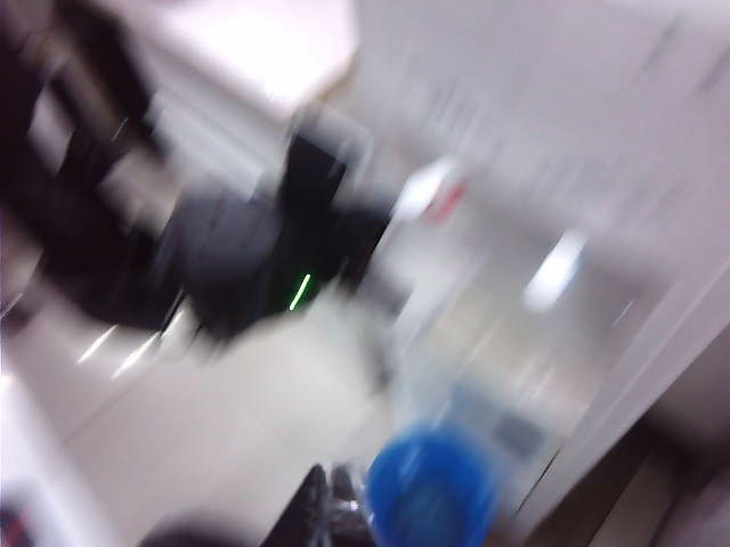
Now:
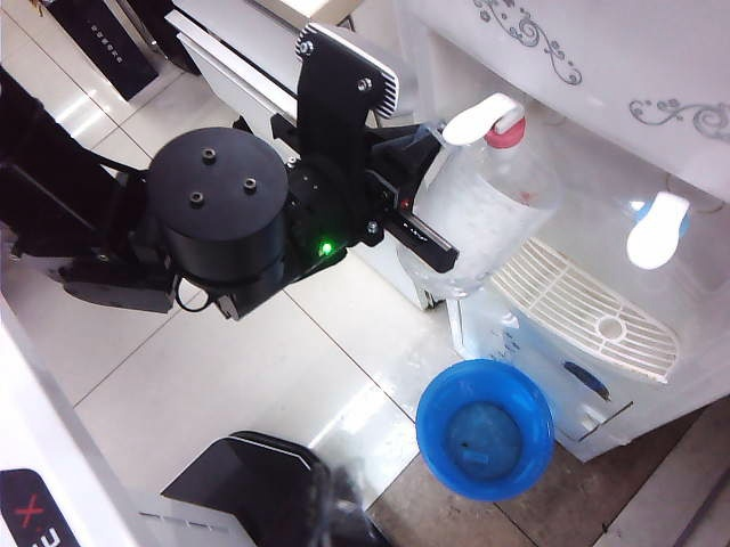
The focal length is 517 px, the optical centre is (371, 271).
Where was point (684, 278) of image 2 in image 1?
[588, 322]
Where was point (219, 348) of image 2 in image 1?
[156, 438]
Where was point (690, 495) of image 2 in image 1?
out of view
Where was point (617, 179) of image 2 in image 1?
[531, 242]
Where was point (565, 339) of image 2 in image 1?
[499, 385]
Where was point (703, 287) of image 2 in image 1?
[603, 329]
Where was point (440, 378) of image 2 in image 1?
[387, 453]
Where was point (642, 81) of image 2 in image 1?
[540, 159]
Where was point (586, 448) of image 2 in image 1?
[526, 519]
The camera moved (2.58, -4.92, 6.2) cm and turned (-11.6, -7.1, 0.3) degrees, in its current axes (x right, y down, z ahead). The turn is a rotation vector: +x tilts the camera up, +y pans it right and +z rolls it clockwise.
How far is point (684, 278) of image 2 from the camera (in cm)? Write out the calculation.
Same point in image 1: (588, 322)
Lens distortion: small
Corrected for the turn = (588, 322) rotated by (11.6, 7.1, -0.3) degrees = (668, 215)
Disparity in y = 215 - 278 = -63 px
Pixels from centre = 215 - 271 = -56 px
Depth = (focal length × move down - pixels from centre × move ahead) / disparity = (517 × (-4.92) - (-56) × 6.2) / (-63) = (-2543.64 - (-347.2)) / (-63) = -2196.44 / (-63) = 34.9 cm
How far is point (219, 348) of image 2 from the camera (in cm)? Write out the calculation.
Same point in image 1: (156, 438)
Lens distortion: small
Corrected for the turn = (156, 438) rotated by (11.6, 7.1, -0.3) degrees = (236, 324)
Disparity in y = 324 - 348 = -24 px
Pixels from centre = 324 - 271 = 53 px
Depth = (focal length × move down - pixels from centre × move ahead) / disparity = (517 × (-4.92) - 53 × 6.2) / (-24) = (-2543.64 - 328.6) / (-24) = -2872.24 / (-24) = 119.7 cm
